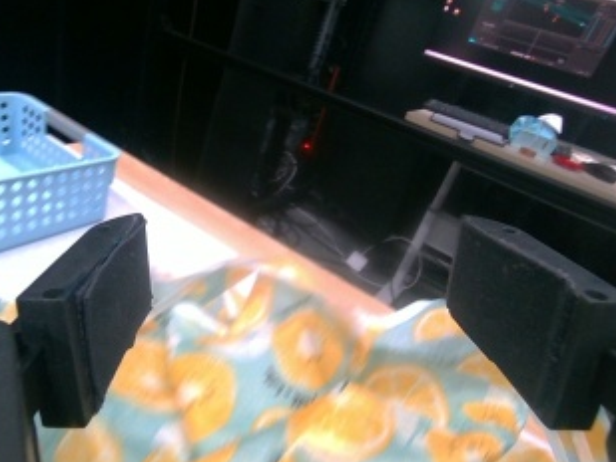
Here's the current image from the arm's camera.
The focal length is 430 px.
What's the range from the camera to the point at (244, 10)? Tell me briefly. Approximately 1.34 metres.
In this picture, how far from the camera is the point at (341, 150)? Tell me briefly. Its depth is about 2.02 metres.
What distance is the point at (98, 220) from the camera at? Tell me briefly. 0.47 metres.
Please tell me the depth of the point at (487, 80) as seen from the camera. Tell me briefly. I'd say 1.48 metres.
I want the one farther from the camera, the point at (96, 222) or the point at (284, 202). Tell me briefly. The point at (284, 202) is more distant.
